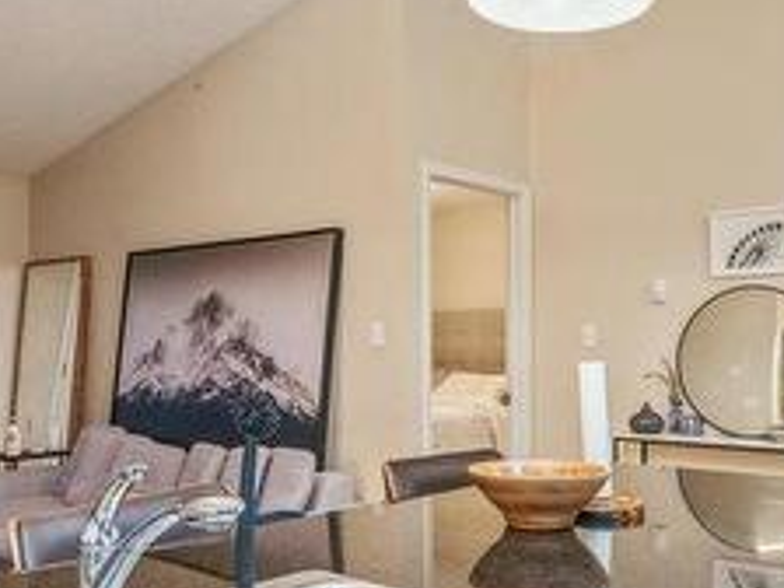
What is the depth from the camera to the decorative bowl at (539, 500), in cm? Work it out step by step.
Opposite edges: (468, 474), (609, 474)
True span across the line of sight ≈ 26.2 cm
Span in pixels = 609 − 468 = 141 px
Focal length ≈ 950 px
Distance from the camera = focal length × true span / span in pixels = 950 × 26.2 / 141 = 176.5 cm
